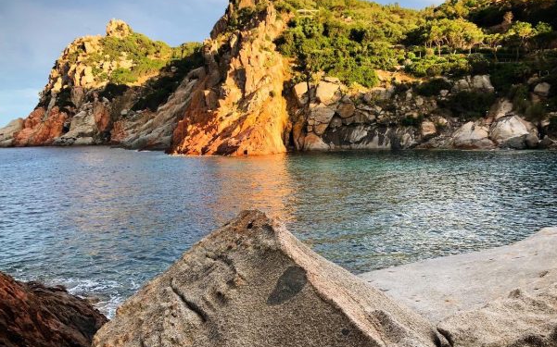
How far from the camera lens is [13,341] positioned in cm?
686

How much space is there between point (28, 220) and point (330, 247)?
774 inches

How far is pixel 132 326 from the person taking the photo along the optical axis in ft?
20.4

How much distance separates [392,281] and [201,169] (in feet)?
138

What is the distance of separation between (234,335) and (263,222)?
1741 mm

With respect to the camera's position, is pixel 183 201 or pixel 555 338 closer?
pixel 555 338

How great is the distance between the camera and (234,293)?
593cm

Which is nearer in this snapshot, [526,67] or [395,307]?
[395,307]

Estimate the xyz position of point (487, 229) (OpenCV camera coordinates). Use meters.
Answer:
(10.40, 2.82, 20.77)

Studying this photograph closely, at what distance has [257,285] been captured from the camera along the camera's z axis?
19.2ft

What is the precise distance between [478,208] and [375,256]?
38.2 ft

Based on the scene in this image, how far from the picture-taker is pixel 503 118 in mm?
69223

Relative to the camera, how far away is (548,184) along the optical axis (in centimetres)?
3222

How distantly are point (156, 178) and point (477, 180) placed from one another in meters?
32.2

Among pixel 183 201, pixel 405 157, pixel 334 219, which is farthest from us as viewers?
pixel 405 157

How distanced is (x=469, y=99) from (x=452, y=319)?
79.1 metres

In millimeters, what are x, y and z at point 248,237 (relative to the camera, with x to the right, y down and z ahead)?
(-450, 981, 6560)

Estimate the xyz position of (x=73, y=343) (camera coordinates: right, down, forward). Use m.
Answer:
(-3.85, 3.21, 8.24)

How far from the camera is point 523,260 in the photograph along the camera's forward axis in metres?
12.0

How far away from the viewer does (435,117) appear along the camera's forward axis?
77169mm

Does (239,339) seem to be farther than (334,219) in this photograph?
No

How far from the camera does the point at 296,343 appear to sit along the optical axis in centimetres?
518

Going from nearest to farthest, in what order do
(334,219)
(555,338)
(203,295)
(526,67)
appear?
(555,338), (203,295), (334,219), (526,67)
